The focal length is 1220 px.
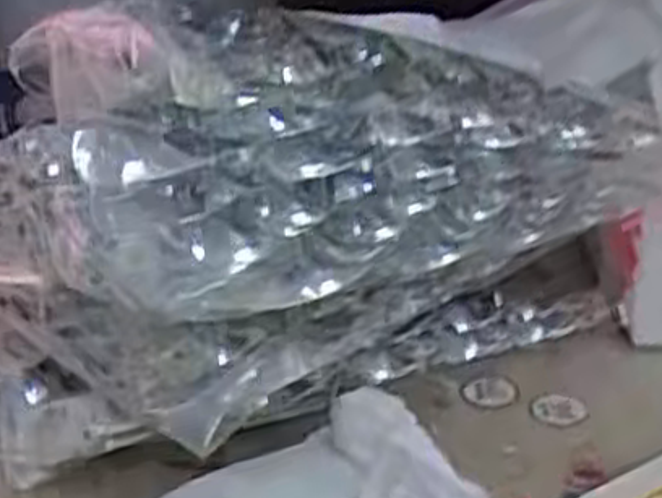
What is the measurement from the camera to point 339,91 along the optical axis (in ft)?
1.822

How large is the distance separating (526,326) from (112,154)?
23.5 centimetres

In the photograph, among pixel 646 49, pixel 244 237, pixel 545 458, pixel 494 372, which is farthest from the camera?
pixel 646 49

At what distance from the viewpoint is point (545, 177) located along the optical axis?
624 millimetres

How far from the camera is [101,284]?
1.633ft

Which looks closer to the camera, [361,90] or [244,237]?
[244,237]

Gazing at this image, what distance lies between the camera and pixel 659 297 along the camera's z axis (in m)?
0.612

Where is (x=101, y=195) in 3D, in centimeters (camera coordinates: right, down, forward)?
(-9.8, -2.3, 51.6)

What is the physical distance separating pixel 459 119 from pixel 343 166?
6.9 centimetres

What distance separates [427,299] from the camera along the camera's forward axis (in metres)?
0.575

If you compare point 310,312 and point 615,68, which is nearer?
point 310,312

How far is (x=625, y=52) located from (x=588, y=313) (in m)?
0.288

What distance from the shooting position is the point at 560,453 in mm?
560

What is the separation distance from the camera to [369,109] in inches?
22.30

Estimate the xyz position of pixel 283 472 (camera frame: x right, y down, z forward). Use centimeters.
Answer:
(-2.1, 9.7, 52.7)

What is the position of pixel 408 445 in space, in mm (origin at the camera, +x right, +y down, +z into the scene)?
(32, 81, 502)

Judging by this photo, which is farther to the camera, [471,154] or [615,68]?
[615,68]

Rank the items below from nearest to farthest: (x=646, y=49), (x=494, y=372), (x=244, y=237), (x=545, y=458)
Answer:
(x=244, y=237)
(x=545, y=458)
(x=494, y=372)
(x=646, y=49)

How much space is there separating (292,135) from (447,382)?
14.5cm

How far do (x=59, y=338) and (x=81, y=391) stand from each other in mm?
29

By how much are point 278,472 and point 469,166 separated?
183 millimetres

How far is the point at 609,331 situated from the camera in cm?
62.7

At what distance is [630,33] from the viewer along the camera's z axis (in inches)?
34.08
